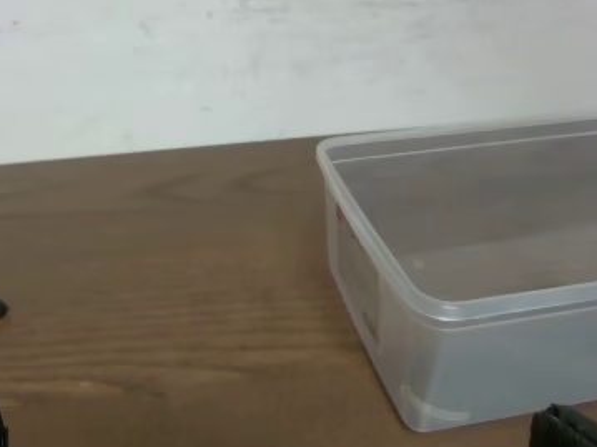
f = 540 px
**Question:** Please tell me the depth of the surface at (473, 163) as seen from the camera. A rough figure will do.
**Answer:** 39 cm, roughly.

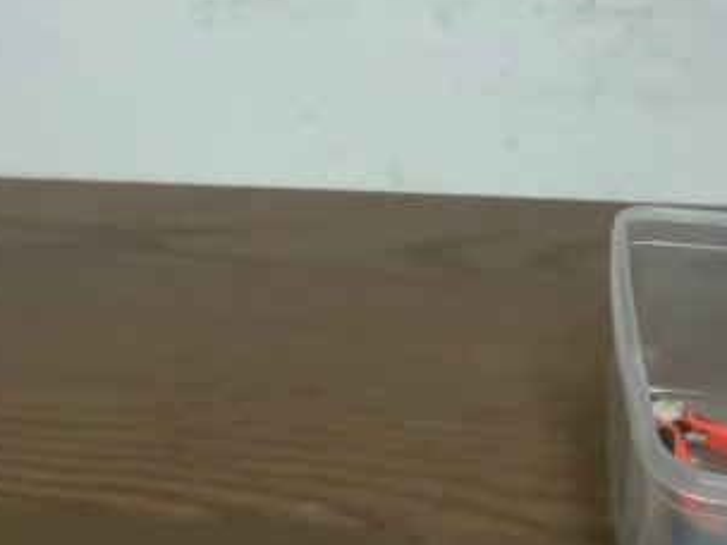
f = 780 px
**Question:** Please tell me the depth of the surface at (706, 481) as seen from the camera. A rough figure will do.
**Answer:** 20 cm, roughly.

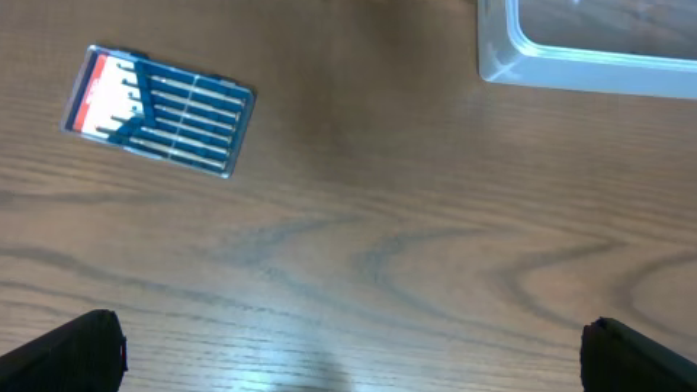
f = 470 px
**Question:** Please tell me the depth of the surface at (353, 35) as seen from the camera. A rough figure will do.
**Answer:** 38 cm, roughly.

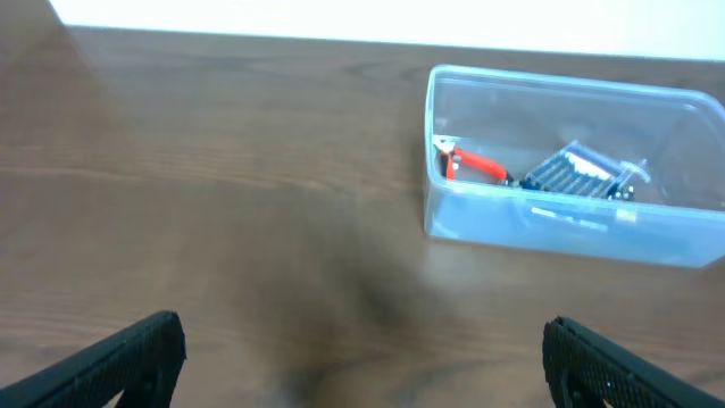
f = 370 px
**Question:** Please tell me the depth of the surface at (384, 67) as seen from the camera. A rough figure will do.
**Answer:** 59 cm, roughly.

